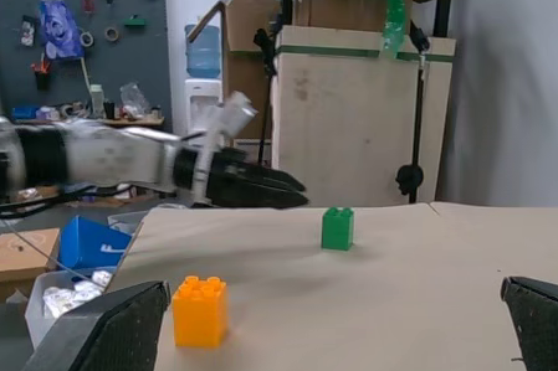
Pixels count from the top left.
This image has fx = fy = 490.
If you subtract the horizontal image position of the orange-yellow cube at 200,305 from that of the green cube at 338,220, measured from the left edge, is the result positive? Yes.
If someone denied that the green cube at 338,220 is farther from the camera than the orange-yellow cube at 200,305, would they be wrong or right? Wrong.
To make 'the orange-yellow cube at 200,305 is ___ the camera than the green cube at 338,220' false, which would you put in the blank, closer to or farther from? Farther from.
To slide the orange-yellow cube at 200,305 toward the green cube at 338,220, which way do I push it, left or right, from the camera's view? Right.
